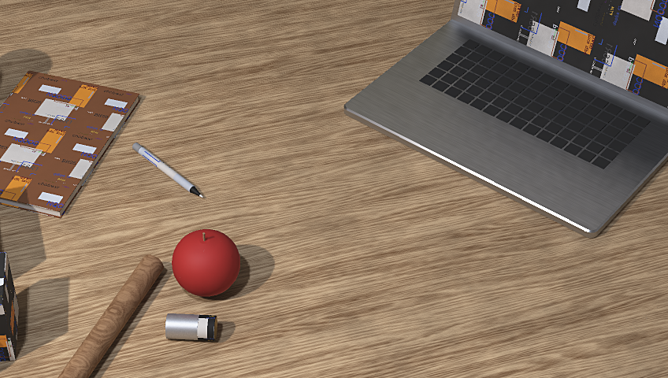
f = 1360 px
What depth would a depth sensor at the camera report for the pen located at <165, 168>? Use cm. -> about 157 cm
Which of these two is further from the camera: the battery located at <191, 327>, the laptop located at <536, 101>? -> the laptop
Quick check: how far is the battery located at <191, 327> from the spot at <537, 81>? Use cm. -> about 58 cm
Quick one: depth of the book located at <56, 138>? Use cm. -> about 161 cm
